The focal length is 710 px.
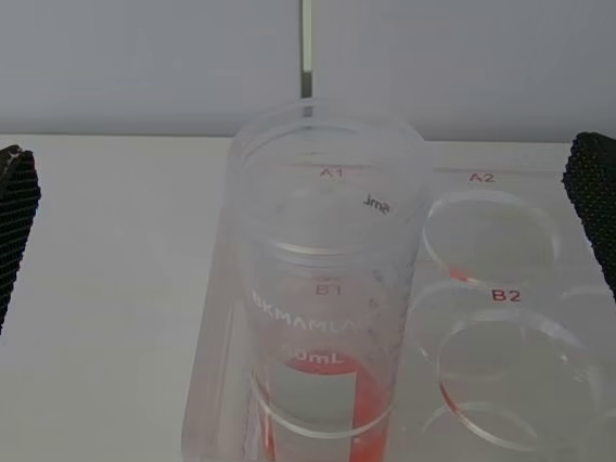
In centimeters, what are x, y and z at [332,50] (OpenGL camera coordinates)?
(0.9, 7.1, -27.5)

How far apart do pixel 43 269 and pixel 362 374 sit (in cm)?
16.4

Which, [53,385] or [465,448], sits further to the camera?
[53,385]

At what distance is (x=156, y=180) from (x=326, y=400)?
17.6cm

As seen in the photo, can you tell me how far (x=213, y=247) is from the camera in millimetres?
254

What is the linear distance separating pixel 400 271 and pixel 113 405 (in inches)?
5.20

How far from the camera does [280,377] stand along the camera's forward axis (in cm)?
12.5

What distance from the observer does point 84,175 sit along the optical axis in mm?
284

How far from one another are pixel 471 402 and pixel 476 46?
0.144 metres

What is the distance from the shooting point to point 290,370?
12.2 centimetres

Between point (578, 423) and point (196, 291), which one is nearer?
point (578, 423)

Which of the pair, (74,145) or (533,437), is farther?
(74,145)

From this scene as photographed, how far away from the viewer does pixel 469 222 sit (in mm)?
210

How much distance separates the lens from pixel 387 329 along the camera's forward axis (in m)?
0.120

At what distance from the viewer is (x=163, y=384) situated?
0.717 ft

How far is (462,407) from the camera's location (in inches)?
7.33

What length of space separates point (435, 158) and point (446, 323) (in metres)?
0.105

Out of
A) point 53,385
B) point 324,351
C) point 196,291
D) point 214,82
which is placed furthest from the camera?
point 214,82

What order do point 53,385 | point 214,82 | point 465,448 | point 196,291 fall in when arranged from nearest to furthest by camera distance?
1. point 465,448
2. point 53,385
3. point 196,291
4. point 214,82

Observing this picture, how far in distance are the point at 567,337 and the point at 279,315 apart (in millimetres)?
118

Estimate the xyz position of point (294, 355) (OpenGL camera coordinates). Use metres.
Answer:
(-0.003, -0.020, -0.118)

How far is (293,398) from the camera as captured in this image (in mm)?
127

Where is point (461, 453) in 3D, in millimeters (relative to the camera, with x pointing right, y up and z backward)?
(38, -56, -186)
